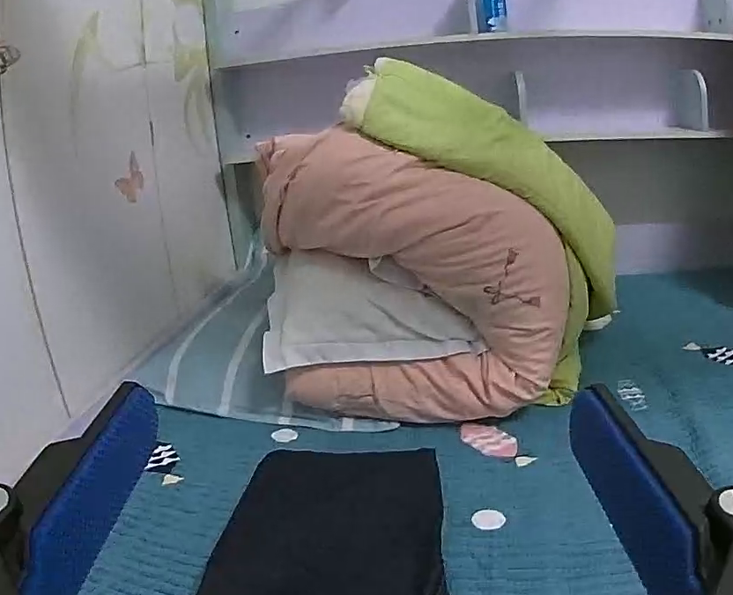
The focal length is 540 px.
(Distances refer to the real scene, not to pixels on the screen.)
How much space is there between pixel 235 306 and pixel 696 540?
3.550ft

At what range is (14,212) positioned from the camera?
65.5 centimetres

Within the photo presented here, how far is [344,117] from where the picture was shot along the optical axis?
844 mm

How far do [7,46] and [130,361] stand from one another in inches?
23.64

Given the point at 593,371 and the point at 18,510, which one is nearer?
the point at 18,510

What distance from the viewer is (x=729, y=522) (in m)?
0.065

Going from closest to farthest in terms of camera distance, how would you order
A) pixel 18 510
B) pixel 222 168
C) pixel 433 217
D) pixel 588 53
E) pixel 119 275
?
pixel 18 510
pixel 433 217
pixel 119 275
pixel 588 53
pixel 222 168

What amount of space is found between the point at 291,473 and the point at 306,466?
0.021m

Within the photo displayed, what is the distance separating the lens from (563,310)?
0.812 metres

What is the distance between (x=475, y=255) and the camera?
78.8 cm

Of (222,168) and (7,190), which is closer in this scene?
(7,190)

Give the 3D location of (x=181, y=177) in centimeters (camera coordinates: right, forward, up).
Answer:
(-41.4, 113.1, 26.1)

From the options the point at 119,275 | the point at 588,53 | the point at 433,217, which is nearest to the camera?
the point at 433,217

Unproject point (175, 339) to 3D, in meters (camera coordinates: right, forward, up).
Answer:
(-0.370, 1.007, -0.087)

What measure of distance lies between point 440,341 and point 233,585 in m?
0.492

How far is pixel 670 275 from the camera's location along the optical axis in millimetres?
1275

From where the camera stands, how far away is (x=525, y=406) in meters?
0.870

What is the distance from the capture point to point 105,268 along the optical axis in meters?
0.878

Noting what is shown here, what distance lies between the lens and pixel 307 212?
2.811ft

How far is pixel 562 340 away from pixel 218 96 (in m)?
1.010

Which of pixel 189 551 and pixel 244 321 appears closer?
pixel 189 551

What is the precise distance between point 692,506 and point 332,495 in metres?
0.594

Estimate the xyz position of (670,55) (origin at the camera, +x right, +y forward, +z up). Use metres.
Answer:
(0.757, 1.078, 0.577)
